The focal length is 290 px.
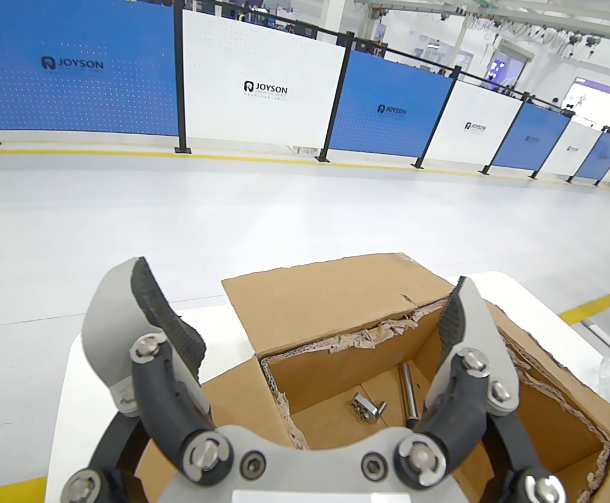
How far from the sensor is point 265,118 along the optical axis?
9.135 ft

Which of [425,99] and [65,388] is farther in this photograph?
[425,99]

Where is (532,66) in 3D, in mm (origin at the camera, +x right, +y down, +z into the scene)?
(5252, -4308, 6369)

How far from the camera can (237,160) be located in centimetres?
272.3

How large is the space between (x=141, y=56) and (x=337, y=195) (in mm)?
1835

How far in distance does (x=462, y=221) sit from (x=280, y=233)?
191.4 centimetres

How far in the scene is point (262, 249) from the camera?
1.692m

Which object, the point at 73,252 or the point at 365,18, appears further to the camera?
the point at 365,18

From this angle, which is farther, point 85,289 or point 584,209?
point 584,209

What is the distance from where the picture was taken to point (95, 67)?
6.765 feet

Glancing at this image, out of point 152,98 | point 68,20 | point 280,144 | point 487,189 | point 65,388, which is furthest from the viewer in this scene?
point 487,189

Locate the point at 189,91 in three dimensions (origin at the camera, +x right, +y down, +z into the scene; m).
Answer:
(-0.948, -1.314, 2.404)

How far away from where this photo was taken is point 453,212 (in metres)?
2.868

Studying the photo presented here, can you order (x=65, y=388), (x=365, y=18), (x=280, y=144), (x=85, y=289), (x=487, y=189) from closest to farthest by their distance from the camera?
(x=65, y=388) < (x=85, y=289) < (x=280, y=144) < (x=487, y=189) < (x=365, y=18)

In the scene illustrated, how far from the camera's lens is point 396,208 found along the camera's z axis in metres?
2.648

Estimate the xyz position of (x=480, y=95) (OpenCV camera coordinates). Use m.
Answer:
(2.197, -1.955, 3.549)

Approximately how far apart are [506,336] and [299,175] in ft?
8.409

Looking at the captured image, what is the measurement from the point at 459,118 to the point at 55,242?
4.261 metres

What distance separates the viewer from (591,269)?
8.341 ft

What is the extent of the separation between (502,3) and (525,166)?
149.12 inches

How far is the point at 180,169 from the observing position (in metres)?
2.332

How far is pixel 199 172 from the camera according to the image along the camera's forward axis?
235.0 cm

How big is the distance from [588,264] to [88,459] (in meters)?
3.800
